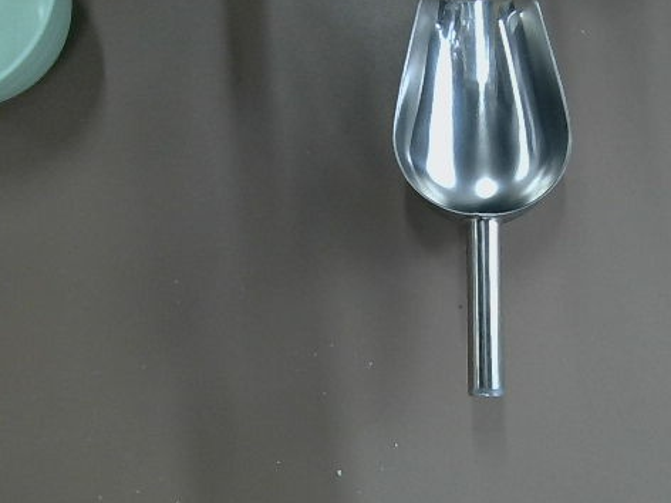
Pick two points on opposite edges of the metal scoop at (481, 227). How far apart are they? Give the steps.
Real span: about 22.9 cm
Opposite edges: (481, 0), (481, 395)
Apparent span = 395 - 0 = 395 px
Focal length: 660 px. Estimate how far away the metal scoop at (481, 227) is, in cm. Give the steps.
Depth = focal length * real span / apparent span = 660 * 22.9 / 395 = 38.3 cm
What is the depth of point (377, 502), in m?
0.39
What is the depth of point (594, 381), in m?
0.39
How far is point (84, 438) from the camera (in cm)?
38.8
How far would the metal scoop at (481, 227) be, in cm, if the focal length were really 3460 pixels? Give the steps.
Depth = focal length * real span / apparent span = 3460 * 22.9 / 395 = 200.6 cm
